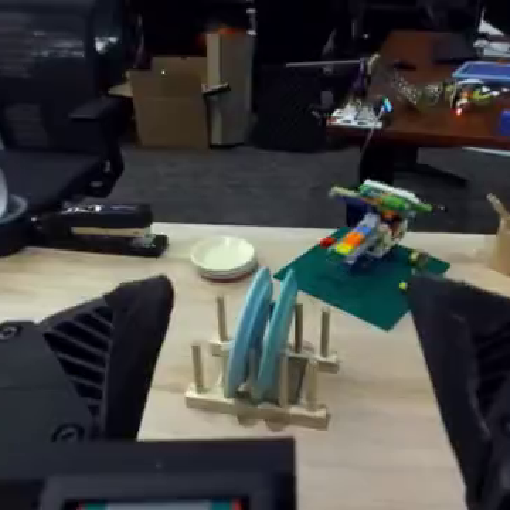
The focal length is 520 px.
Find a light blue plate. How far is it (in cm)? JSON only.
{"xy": [257, 303], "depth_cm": 41.9}
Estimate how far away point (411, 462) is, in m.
0.418
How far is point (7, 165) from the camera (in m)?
1.814
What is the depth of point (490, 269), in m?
0.648
